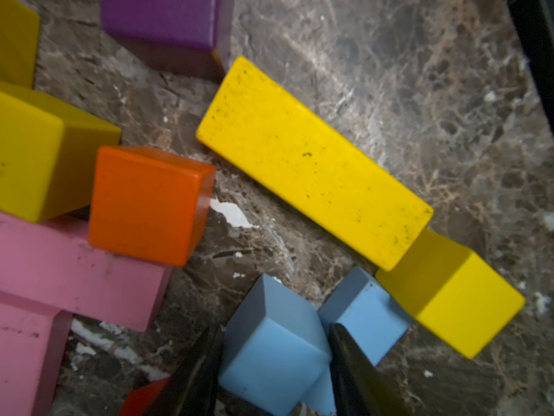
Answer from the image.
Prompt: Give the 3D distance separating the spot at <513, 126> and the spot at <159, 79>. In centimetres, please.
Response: 14.9cm

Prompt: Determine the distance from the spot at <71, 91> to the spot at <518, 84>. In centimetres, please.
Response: 17.9cm

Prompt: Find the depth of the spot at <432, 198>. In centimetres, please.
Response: 10.7cm

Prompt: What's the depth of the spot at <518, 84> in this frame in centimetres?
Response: 9.9cm

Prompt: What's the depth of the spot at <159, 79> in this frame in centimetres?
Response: 8.6cm

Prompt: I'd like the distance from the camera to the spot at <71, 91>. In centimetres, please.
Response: 8.4cm

